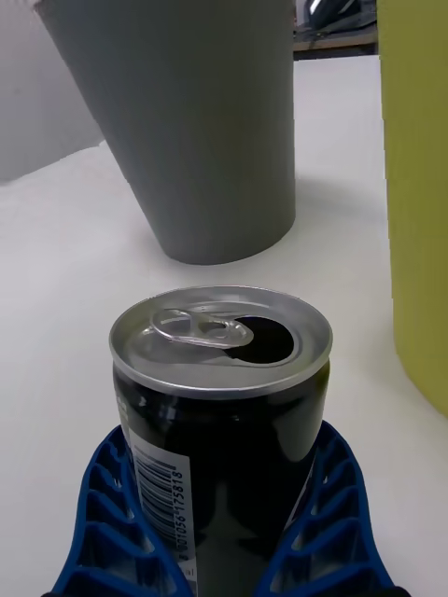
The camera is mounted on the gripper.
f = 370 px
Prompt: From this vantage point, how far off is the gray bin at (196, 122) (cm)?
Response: It's roughly 27.1cm from the lens.

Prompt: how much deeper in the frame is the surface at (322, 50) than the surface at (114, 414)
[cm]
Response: The surface at (322, 50) sits 123.3cm further back.

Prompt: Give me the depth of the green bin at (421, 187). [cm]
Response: That's 14.1cm.

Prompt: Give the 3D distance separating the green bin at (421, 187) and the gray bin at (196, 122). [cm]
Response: Straight line: 18.4cm.

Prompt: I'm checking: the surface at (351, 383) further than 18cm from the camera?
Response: Yes

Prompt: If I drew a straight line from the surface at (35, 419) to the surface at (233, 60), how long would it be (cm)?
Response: Straight line: 28.6cm.

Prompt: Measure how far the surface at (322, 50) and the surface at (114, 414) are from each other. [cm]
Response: 172.7cm or so.

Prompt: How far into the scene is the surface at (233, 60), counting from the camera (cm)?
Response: Depth: 24.7cm.

